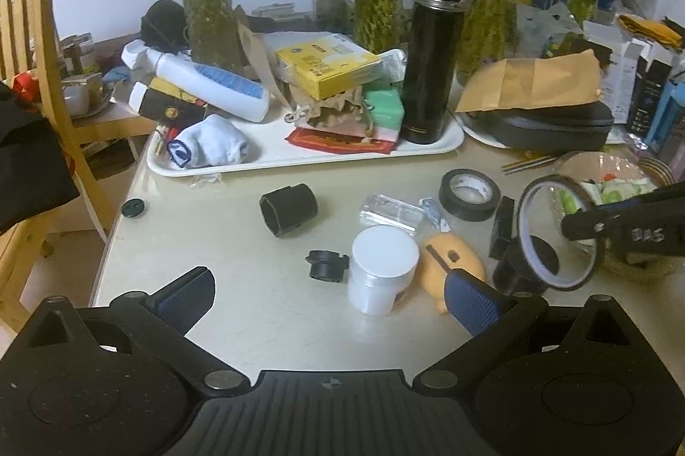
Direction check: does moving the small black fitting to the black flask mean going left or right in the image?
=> Right.
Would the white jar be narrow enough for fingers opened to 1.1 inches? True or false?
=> False.
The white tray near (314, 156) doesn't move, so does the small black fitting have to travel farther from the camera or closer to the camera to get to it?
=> Farther.
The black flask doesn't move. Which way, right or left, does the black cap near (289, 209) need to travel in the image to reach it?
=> Right.
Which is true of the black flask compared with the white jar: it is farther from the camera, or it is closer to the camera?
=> Farther.
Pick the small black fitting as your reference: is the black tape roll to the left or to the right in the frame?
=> Right.
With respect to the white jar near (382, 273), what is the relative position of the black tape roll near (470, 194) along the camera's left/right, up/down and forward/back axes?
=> Right: 4.9 inches; up: 2.1 inches; forward: 5.8 inches.
